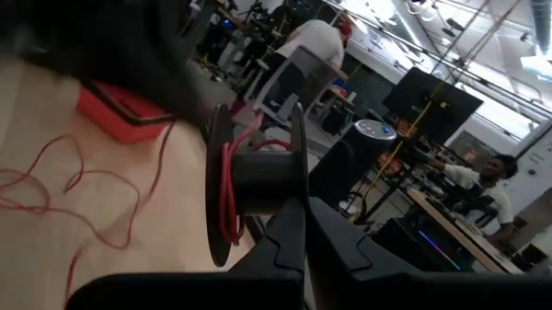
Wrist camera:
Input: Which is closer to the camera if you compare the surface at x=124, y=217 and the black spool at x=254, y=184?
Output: The black spool at x=254, y=184.
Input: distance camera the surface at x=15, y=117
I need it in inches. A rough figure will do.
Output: Approx. 14 inches.
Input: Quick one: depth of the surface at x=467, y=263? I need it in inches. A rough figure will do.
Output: Approx. 79 inches.
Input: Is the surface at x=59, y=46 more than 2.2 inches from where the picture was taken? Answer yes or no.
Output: Yes.
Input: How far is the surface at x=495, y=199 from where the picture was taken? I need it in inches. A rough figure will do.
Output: Approx. 93 inches.
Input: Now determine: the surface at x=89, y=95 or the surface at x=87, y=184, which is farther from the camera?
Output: The surface at x=89, y=95.
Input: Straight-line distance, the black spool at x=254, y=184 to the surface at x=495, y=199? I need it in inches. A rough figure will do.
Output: Approx. 113 inches.
